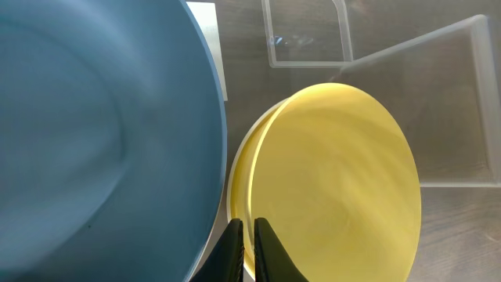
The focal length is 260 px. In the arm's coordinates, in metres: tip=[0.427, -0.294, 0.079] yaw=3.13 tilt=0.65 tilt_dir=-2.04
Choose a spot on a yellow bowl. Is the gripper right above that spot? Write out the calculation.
Yellow bowl: pixel (337, 180)
Going straight down, the gripper lands at: (210, 204)
Gap right in the picture ≈ 0.071 m
Gap up in the picture ≈ 0.018 m
Picture right, in the arm's axes = (cos(yaw), sin(yaw)) = (cos(3.13), sin(3.13)) = (-1.000, 0.012)
Picture up, in the arm's axes = (-sin(yaw), cos(yaw)) = (-0.012, -1.000)
Move = gap right × picture right + gap up × picture up = 0.071 × (-1.000, 0.012) + 0.018 × (-0.012, -1.000) = (-0.071, -0.017) m
New position = tip + move = (0.427, -0.294) + (-0.071, -0.017) = (0.356, -0.311) m
Distance to move = √((-0.071)² + (-0.017)²) = 0.073 m
Lined up (within 0.02 m)? 0.073 ≥ 0.02, so no
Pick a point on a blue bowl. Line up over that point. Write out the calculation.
Blue bowl: pixel (95, 133)
Going straight down, the gripper lands at: (210, 204)
Gap right in the picture ≈ -0.066 m
Gap up in the picture ≈ 0.041 m
Picture right, in the arm's axes = (cos(yaw), sin(yaw)) = (cos(3.13), sin(3.13)) = (-1.000, 0.012)
Picture up, in the arm's axes = (-sin(yaw), cos(yaw)) = (-0.012, -1.000)
Move = gap right × picture right + gap up × picture up = -0.066 × (-1.000, 0.012) + 0.041 × (-0.012, -1.000) = (0.066, -0.042) m
New position = tip + move = (0.427, -0.294) + (0.066, -0.042) = (0.493, -0.336) m
Distance to move = √(0.066² + (-0.042)²) = 0.078 m
Lined up already (within 0.02 m)? 0.078 ≥ 0.02, so no
